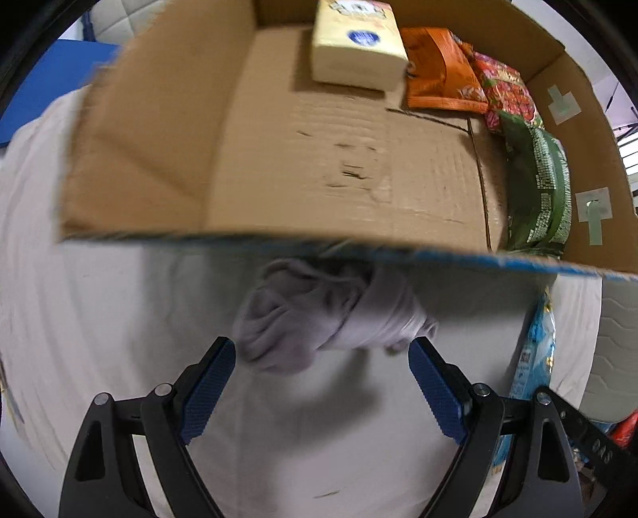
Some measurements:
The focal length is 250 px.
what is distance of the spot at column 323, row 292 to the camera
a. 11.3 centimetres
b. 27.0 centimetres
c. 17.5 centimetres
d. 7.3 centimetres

a

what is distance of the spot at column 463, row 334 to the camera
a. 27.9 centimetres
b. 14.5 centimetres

b

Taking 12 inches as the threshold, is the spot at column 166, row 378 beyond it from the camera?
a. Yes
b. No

b

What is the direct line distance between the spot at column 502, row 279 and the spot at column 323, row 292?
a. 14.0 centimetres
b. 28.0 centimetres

a

